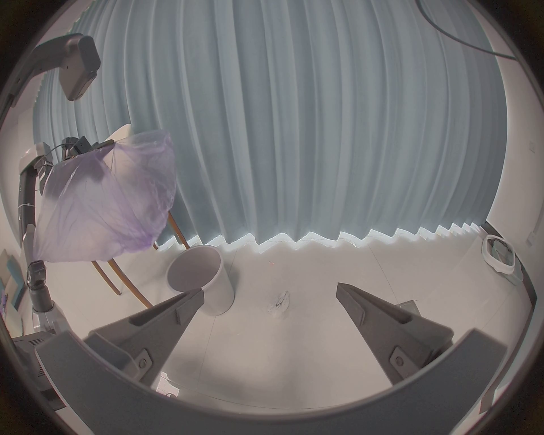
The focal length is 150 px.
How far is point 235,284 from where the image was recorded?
25.27 inches

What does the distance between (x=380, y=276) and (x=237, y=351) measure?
2.411 feet

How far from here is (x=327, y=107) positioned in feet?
1.53

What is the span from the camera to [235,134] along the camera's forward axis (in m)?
0.56

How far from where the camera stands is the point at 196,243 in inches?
34.43

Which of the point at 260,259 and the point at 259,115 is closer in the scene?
the point at 259,115

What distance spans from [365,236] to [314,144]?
65.7cm

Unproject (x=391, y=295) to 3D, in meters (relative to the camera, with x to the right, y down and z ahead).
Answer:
(0.569, 0.366, 0.516)

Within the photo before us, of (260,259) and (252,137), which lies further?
(260,259)

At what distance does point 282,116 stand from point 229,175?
0.36m

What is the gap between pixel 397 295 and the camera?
1.667 feet

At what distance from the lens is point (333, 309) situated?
516mm

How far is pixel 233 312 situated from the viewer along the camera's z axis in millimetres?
528

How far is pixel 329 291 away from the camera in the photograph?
23.20 inches

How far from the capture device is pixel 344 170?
62.2 centimetres

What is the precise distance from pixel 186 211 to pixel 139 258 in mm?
493

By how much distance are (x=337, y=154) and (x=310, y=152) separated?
0.12 metres

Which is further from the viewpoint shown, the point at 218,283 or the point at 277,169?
the point at 277,169

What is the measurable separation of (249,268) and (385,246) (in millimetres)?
834

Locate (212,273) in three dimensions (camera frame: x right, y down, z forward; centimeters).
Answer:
(-27.4, 25.8, 62.8)

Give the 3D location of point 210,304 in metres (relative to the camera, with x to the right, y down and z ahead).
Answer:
(-0.221, 0.317, 0.467)
